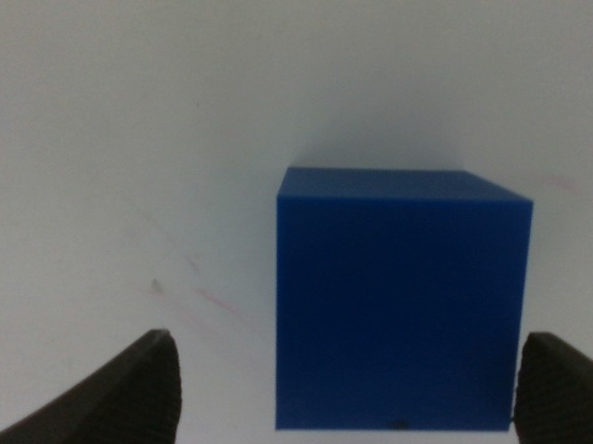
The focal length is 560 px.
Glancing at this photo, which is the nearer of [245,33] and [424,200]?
[424,200]

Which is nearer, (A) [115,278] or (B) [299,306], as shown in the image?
(B) [299,306]

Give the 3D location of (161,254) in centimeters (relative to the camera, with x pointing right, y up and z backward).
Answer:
(-4.2, -1.0, -17.7)

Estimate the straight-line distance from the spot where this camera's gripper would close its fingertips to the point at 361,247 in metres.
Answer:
0.026

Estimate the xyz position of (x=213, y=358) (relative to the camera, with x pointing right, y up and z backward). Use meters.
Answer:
(-0.027, -0.045, -0.185)

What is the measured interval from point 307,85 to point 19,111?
8.5cm

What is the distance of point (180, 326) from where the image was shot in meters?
0.182

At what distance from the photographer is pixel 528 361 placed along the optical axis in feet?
0.368

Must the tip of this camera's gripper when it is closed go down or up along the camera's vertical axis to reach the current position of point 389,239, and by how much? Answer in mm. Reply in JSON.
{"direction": "up", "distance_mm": 27}

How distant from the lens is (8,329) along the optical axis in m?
0.182

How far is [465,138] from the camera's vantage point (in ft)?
0.532

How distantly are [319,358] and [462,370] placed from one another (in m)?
0.032

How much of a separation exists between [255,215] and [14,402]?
0.101m

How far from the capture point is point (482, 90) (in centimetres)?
15.8

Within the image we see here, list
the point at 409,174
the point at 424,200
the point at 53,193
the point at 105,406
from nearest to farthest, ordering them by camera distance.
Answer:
1. the point at 105,406
2. the point at 424,200
3. the point at 409,174
4. the point at 53,193

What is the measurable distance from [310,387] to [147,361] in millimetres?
42

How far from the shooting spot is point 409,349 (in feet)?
0.408

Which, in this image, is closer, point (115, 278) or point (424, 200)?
point (424, 200)

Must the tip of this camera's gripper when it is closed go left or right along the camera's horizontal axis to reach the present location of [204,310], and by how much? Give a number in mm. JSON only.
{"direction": "left", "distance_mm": 41}

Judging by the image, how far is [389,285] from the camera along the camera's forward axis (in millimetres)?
122

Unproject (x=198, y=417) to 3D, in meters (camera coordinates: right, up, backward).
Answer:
(-0.033, -0.066, -0.190)

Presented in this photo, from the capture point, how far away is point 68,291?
179mm

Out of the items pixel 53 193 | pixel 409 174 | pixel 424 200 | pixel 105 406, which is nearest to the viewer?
pixel 105 406

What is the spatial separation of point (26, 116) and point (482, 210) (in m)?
0.133

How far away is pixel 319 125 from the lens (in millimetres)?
163

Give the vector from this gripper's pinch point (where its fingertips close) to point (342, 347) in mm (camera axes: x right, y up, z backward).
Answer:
(-1, 3, -7)

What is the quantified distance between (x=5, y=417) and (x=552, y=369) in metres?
0.171
